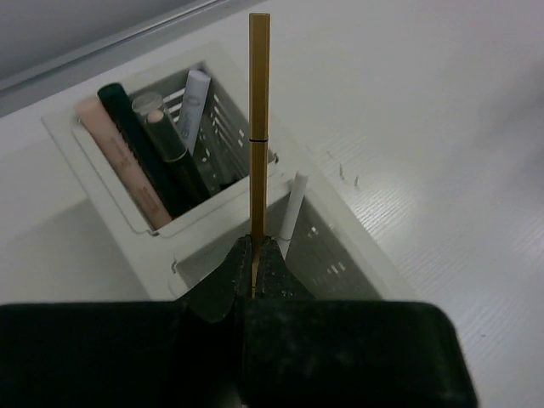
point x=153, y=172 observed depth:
19.3 cm.
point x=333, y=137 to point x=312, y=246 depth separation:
13.9 cm.
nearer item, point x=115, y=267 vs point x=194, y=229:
Point x=194, y=229.
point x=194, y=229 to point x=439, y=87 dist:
34.1 cm.
